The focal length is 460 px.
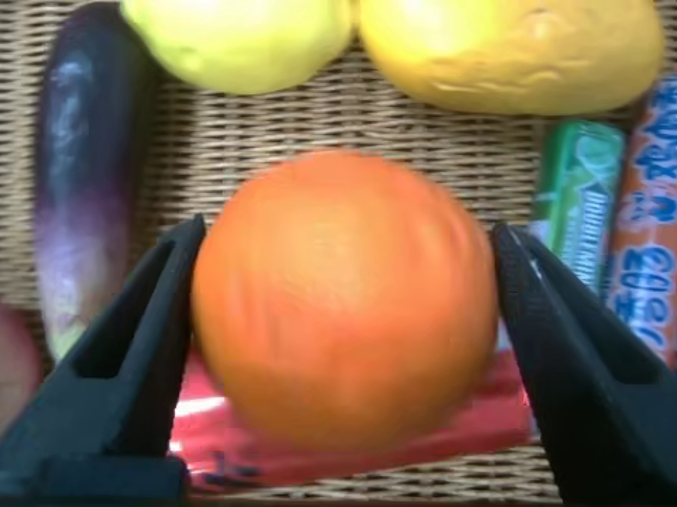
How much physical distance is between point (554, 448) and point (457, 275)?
3.9cm

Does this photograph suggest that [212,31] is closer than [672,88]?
Yes

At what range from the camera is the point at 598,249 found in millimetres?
193

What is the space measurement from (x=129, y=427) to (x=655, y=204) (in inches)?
8.14

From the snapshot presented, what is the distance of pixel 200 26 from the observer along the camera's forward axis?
0.163m

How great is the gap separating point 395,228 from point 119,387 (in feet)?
0.188

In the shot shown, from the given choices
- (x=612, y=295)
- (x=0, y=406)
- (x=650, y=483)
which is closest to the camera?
(x=650, y=483)

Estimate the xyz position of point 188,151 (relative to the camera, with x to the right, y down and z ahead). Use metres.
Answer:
(-0.072, -0.049, 0.214)

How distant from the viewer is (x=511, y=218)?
217 millimetres

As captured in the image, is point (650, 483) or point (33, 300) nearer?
point (650, 483)

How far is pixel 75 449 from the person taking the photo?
62 millimetres

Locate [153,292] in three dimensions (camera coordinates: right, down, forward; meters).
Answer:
(-0.040, 0.008, 0.097)

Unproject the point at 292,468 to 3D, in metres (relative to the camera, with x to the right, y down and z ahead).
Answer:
(-0.016, 0.074, 0.156)

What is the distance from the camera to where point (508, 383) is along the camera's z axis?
15.1cm

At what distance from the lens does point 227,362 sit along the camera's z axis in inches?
3.55

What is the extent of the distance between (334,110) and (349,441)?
16.6 centimetres

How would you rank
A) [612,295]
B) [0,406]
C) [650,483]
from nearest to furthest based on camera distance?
[650,483]
[0,406]
[612,295]

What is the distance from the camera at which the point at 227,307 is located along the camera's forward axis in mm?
90

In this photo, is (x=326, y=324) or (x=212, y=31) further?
(x=212, y=31)

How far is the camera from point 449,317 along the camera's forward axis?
90mm

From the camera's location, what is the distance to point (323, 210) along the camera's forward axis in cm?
9.2
